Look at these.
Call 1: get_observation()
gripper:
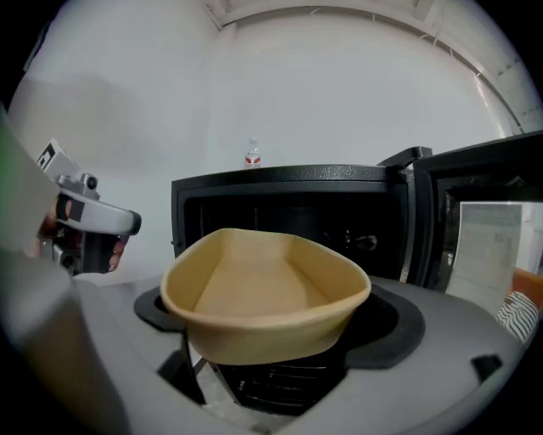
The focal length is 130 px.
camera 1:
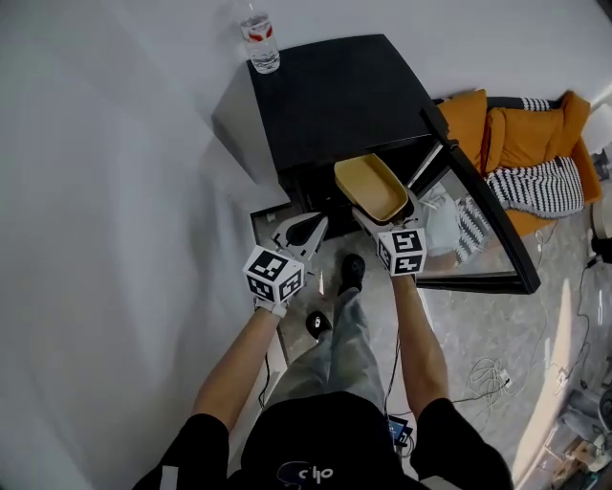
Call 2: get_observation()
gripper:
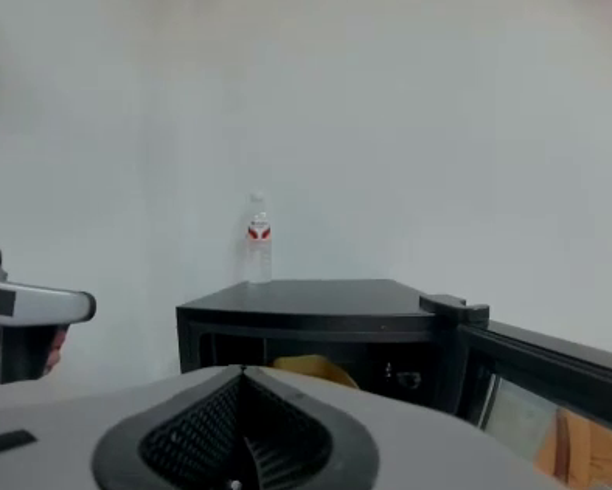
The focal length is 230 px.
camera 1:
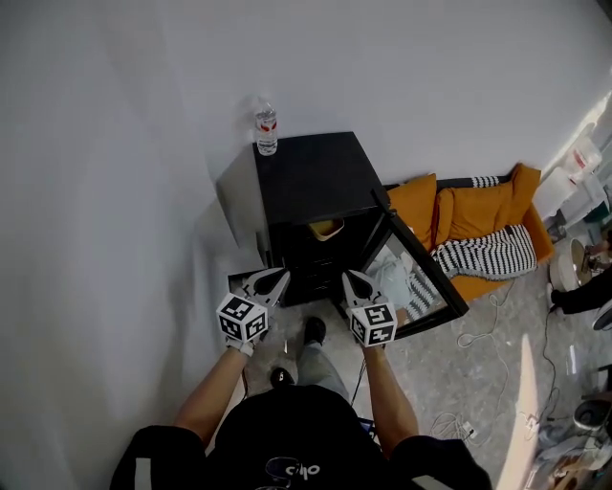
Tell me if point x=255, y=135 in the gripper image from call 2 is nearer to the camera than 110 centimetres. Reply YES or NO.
YES

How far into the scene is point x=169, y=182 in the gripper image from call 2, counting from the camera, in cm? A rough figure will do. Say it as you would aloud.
Sixty-two centimetres

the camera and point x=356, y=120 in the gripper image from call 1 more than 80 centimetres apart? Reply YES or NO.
NO

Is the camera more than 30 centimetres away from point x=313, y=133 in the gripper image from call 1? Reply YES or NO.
YES

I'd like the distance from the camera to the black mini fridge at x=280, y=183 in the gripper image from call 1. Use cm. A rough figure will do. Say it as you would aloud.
Sixteen centimetres

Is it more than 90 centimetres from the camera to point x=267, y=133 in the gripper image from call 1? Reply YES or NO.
NO

